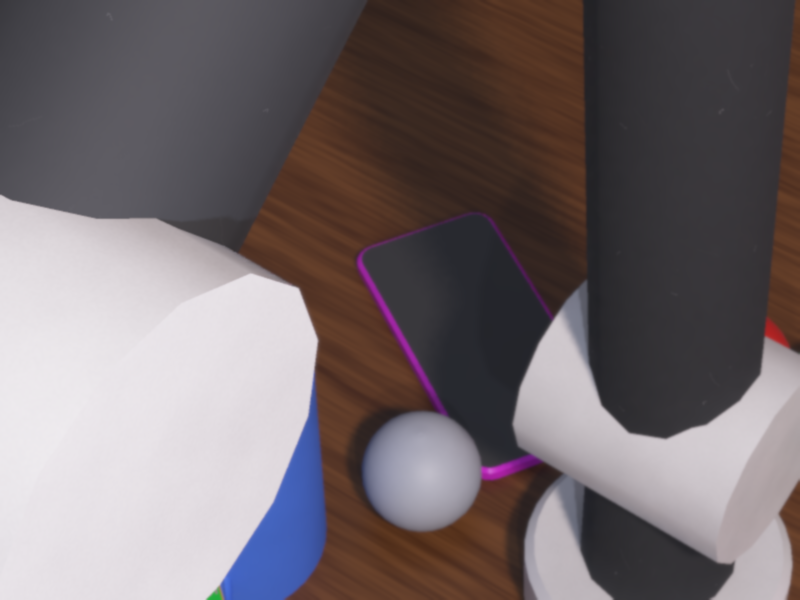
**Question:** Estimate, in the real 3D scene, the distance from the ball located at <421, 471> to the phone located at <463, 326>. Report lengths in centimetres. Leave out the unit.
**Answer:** 12.4

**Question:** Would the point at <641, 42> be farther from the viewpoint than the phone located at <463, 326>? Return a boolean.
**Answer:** false

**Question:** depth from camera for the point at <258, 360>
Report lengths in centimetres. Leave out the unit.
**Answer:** 42.8

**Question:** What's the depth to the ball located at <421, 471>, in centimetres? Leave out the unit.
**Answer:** 101.2

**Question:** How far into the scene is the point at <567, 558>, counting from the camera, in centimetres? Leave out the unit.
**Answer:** 99.7

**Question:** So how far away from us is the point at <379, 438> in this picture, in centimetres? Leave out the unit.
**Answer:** 102.7

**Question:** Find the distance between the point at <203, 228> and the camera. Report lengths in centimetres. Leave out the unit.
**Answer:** 42.8

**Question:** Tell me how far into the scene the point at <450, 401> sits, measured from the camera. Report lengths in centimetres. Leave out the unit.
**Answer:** 108.8

